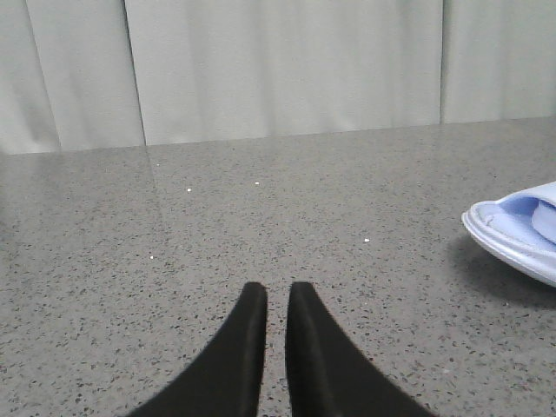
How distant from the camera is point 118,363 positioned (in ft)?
0.75

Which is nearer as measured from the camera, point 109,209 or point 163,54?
point 109,209

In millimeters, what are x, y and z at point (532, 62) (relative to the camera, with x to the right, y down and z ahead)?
(376, -191, 639)

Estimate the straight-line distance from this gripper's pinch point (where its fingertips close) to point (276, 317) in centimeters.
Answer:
14.4

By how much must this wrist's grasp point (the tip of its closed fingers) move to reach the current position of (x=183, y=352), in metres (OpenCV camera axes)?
(-0.051, 0.054, 0.117)

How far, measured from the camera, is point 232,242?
1.122 feet

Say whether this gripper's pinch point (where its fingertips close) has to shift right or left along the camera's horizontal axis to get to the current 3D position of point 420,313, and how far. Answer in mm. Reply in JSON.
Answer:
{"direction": "right", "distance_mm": 83}

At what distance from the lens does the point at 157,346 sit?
23.9 centimetres

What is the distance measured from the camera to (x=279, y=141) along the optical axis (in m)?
0.61

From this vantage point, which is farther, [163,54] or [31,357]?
[163,54]

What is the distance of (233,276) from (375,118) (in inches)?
16.60

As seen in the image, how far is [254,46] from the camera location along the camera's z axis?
59.7 centimetres

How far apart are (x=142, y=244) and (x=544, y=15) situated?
0.63 meters

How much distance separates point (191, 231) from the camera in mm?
366

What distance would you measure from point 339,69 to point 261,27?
0.12 meters

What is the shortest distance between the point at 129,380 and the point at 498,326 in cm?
19.8

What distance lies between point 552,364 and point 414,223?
0.16 m

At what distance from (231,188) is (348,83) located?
27.4cm

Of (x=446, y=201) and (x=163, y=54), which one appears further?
(x=163, y=54)

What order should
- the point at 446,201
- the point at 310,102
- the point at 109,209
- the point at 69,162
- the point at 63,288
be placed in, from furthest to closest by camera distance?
the point at 310,102 → the point at 69,162 → the point at 109,209 → the point at 446,201 → the point at 63,288

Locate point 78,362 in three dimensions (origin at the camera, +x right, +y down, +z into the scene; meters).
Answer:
(-0.107, 0.092, 0.231)

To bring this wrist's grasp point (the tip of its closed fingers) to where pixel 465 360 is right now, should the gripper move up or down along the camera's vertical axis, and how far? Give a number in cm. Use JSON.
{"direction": "down", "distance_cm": 5.1}

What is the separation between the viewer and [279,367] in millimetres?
219

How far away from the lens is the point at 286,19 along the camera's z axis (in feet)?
1.97

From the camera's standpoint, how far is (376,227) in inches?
13.83

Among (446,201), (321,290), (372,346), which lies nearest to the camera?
(372,346)

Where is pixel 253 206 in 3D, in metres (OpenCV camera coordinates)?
(-0.024, 0.014, 0.405)
